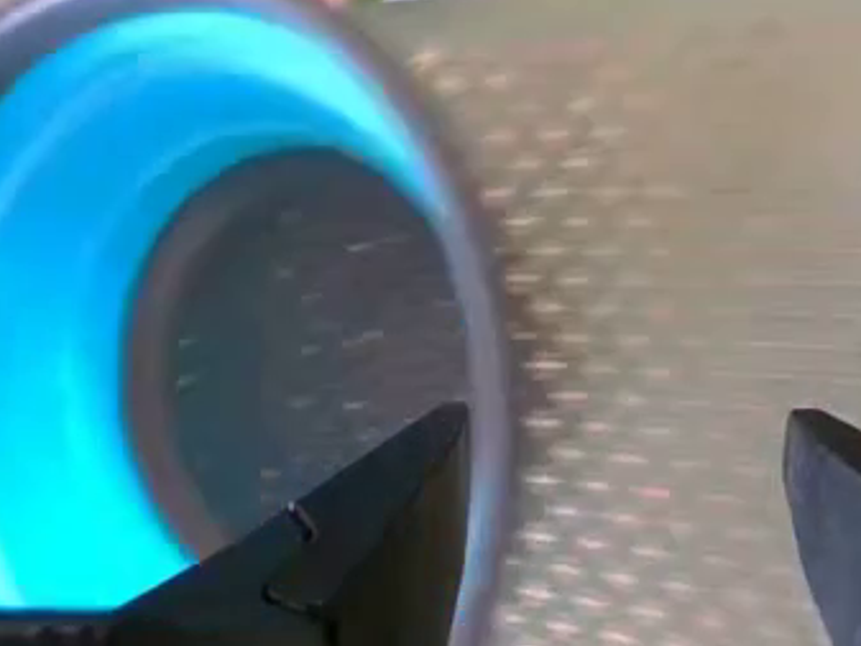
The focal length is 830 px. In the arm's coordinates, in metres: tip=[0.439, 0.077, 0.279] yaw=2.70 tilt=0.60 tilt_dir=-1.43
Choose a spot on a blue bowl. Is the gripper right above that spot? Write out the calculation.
Blue bowl: at (8, 310)
Going straight down, the gripper lands at: (742, 448)
Error right in the image ~ -0.199 m
Error up in the image ~ 0.039 m
Image right, in the arm's axes = (cos(yaw), sin(yaw)) = (cos(2.70), sin(2.70)) = (-0.904, 0.427)
Image up, in the arm's axes = (-sin(yaw), cos(yaw)) = (-0.427, -0.904)
Move = error right * image right + error up * image up = -0.199 * (-0.904, 0.427) + 0.039 * (-0.427, -0.904) = (0.163, -0.120) m
Target = tip + move = (0.439, 0.077) + (0.163, -0.120) = (0.602, -0.043) m
Distance to move = sqrt(0.163**2 + (-0.120)**2) = 0.202 m
Lined up (within 0.02 m)? 0.202 >= 0.02, so no
